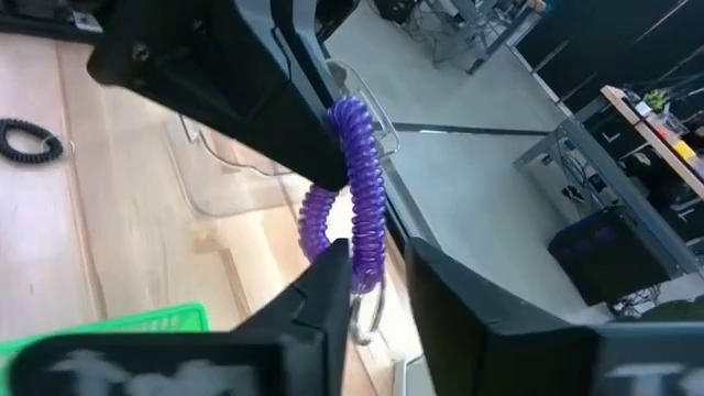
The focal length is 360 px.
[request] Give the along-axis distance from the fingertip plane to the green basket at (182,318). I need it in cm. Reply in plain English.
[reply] The gripper's remaining advance to be level with the green basket is 13.1 centimeters.
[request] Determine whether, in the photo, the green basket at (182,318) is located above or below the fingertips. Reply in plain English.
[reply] In the photo, the green basket at (182,318) is below the fingertips.
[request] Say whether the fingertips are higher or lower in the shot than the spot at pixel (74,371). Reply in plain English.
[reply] The fingertips are higher in the shot.
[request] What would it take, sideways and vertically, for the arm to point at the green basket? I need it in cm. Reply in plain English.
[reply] Pointing the fingers straight at the green basket calls for a shift of 14.3 centimeters left and 13.2 centimeters down.
